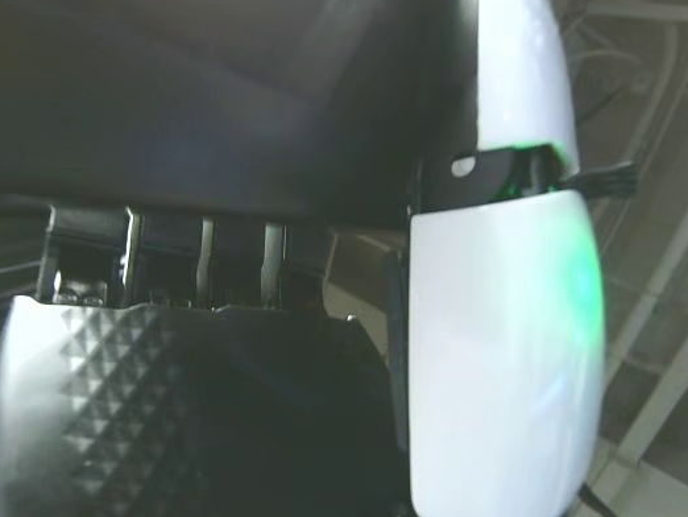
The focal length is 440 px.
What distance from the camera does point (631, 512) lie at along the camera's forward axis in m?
2.249

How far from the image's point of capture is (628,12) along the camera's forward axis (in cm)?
181.4

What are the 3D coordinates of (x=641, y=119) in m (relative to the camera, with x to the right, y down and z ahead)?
(1.279, -0.598, 1.948)

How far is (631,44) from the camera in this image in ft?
6.123

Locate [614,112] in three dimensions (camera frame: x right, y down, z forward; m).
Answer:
(1.201, -0.645, 2.010)

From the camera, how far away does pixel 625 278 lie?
211.6cm

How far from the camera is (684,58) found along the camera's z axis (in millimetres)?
1791

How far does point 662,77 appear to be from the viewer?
1847mm

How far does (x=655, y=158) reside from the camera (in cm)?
198.0

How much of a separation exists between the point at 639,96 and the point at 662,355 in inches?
47.23

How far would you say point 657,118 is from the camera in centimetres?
190.6

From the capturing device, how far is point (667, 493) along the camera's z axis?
7.473 ft

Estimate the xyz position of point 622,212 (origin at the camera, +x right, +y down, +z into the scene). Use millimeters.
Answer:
(1312, -213, 2114)
